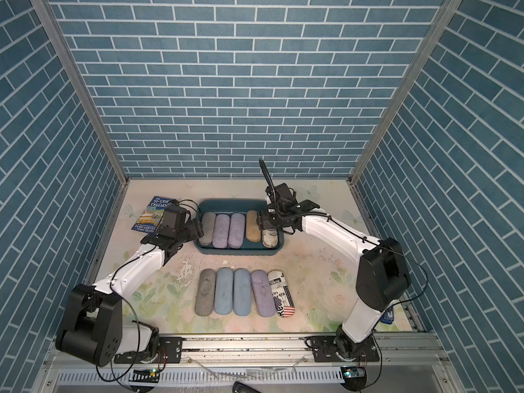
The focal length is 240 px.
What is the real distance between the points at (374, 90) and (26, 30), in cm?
116.0
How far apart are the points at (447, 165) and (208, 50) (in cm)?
84.0
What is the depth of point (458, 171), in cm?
70.1
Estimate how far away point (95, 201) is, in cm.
102.3
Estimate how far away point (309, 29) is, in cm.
76.6
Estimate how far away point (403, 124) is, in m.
0.922
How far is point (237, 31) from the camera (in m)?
0.766
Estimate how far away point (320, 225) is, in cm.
58.8
